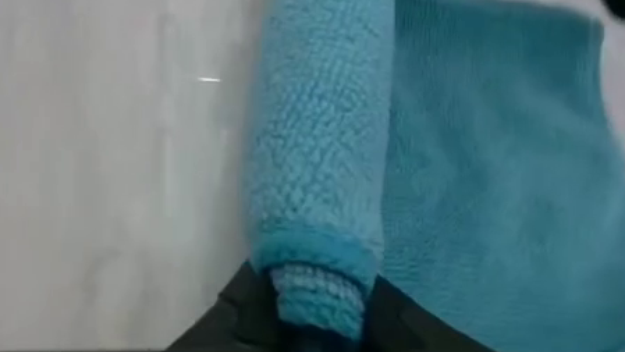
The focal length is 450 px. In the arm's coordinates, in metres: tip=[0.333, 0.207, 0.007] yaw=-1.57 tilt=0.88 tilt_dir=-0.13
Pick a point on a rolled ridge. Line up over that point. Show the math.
Rolled ridge: at (313, 292)
Going straight down, the gripper lands at: (308, 256)
Error right in the image ≈ -0.008 m
Error up in the image ≈ -0.018 m
Image right, in the arm's axes = (cos(yaw), sin(yaw)) = (cos(-1.57), sin(-1.57)) = (0.001, -1.000)
Image up, in the arm's axes = (-sin(yaw), cos(yaw)) = (1.000, 0.001)
Move = error right × image right + error up × image up = -0.008 × (0.001, -1.000) + (-0.018) × (1.000, 0.001) = (-0.018, 0.008) m
New position = tip + move = (0.333, 0.207) + (-0.018, 0.008) = (0.315, 0.215) m
Distance to move = √((-0.018)² + 0.008²) = 0.01970 m
Lined up already (within 0.02 m)? 0.01970 < 0.02, so yes
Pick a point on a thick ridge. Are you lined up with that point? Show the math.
Thick ridge: at (325, 109)
Going straight down, the gripper lands at: (308, 256)
Error right in the image ≈ -0.004 m
Error up in the image ≈ 0.017 m
Image right, in the arm's axes = (cos(yaw), sin(yaw)) = (cos(-1.57), sin(-1.57)) = (0.001, -1.000)
Image up, in the arm's axes = (-sin(yaw), cos(yaw)) = (1.000, 0.001)
Move = error right × image right + error up × image up = -0.004 × (0.001, -1.000) + 0.017 × (1.000, 0.001) = (0.017, 0.004) m
New position = tip + move = (0.333, 0.207) + (0.017, 0.004) = (0.350, 0.211) m
Distance to move = √(0.017² + 0.004²) = 0.017 m
Lined up (within 0.02 m)? 0.017 < 0.02, so yes
